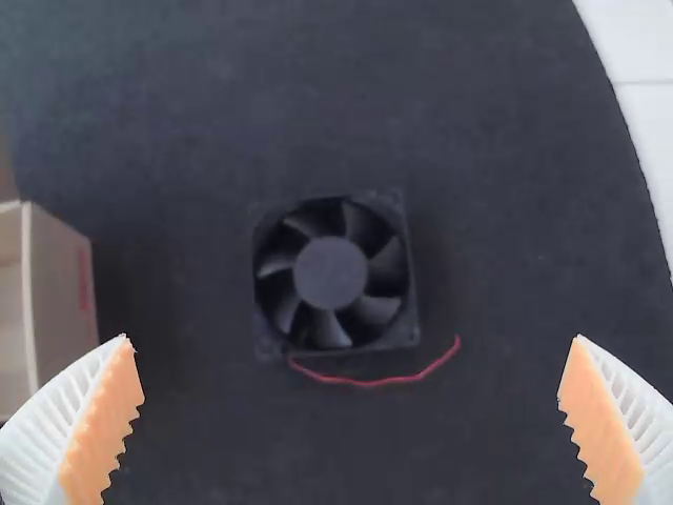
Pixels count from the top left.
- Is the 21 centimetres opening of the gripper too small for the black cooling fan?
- No.
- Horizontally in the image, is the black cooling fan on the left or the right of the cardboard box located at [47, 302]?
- Right.
